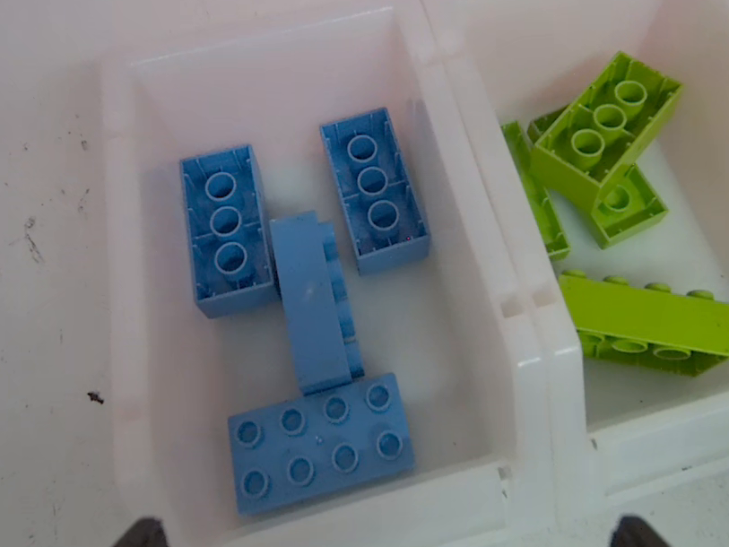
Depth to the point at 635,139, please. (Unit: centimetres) Around 24.0 cm.
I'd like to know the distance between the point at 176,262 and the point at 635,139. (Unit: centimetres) Around 18.7 cm.
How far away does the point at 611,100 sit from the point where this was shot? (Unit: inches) Around 10.0 in.
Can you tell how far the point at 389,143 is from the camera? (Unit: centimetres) Around 26.0 cm.
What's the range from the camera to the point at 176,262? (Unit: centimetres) Around 22.7 cm.
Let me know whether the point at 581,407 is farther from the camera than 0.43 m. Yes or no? No.
